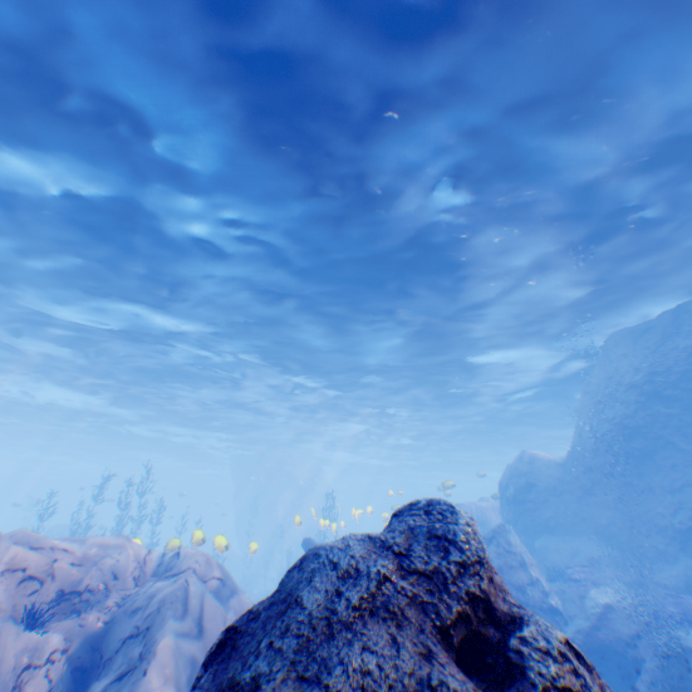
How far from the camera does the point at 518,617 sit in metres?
2.27

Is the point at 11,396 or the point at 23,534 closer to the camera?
the point at 23,534

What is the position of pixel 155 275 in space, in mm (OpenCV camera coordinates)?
(-6882, -2561, 14576)

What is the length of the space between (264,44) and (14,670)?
35.4 feet

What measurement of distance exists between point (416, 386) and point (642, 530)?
12.4m

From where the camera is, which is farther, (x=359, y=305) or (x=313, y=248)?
(x=359, y=305)

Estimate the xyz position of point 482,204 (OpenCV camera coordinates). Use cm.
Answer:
(373, -387, 1074)

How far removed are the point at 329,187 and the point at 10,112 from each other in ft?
23.8

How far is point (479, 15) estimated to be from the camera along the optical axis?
6.79 metres

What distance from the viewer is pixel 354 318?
16876mm

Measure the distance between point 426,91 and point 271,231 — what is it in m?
5.91

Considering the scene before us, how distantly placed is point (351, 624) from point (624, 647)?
1382cm

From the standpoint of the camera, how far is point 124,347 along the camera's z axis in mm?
20605

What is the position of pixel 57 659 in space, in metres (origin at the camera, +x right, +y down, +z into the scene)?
(-4.45, 4.83, 6.41)

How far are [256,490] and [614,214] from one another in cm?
4352

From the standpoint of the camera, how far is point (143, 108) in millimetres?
8674

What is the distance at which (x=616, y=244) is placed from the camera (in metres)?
12.0

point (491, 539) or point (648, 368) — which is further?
point (648, 368)

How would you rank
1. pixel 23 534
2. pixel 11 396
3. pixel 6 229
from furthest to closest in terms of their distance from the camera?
pixel 11 396
pixel 6 229
pixel 23 534

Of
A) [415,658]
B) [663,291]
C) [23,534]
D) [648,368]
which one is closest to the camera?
[415,658]

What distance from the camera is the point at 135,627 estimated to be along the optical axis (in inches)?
281

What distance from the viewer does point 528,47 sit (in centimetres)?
720

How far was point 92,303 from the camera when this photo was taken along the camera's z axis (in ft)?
54.5
